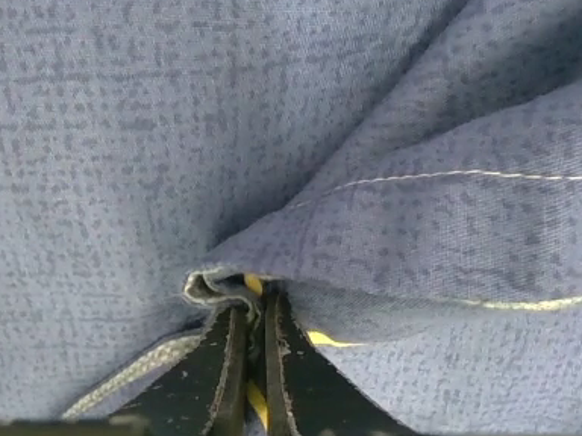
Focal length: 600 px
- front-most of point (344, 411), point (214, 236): point (344, 411)
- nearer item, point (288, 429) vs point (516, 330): point (288, 429)
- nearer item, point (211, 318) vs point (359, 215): point (359, 215)
